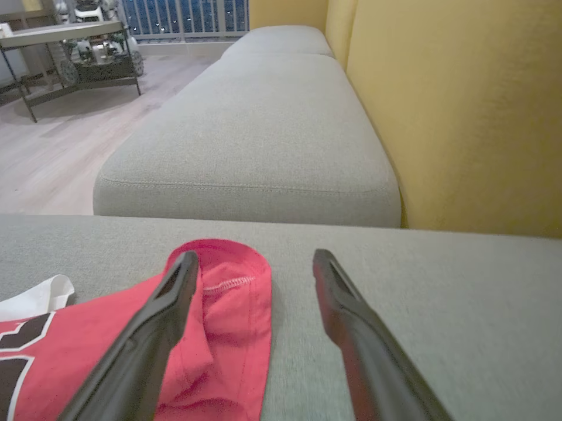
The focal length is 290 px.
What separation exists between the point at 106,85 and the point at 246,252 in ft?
8.518

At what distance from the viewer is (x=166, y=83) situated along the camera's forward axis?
2354 mm

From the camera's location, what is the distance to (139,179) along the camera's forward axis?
48.2 centimetres

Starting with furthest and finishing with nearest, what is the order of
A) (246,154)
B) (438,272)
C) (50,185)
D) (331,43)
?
(331,43)
(50,185)
(246,154)
(438,272)

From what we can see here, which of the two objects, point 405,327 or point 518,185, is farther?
point 518,185

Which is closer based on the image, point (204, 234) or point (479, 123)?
point (204, 234)

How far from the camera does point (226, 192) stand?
1.556 feet

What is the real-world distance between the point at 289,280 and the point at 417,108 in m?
0.419

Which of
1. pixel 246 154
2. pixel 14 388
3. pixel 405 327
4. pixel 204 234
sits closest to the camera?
pixel 14 388

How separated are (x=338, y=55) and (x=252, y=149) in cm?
115.8

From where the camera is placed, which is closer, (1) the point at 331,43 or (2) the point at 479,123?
(2) the point at 479,123

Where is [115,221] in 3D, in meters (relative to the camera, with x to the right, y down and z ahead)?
(-0.200, 0.013, 0.332)

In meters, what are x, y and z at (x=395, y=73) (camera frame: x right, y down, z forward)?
(0.236, -0.284, 0.648)

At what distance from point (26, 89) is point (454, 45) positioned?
3.078 metres

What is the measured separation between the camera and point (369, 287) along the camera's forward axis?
0.250 meters

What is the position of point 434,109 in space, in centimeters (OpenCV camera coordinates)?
(22.7, -14.9, 46.4)

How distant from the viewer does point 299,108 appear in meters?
0.679

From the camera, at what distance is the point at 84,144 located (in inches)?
55.08

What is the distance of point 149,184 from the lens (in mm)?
479

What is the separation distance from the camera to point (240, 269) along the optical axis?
0.240 metres

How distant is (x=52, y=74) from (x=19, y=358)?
129.92 inches

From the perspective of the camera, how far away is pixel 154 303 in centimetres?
7.5

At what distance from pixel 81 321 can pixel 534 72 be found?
0.483m
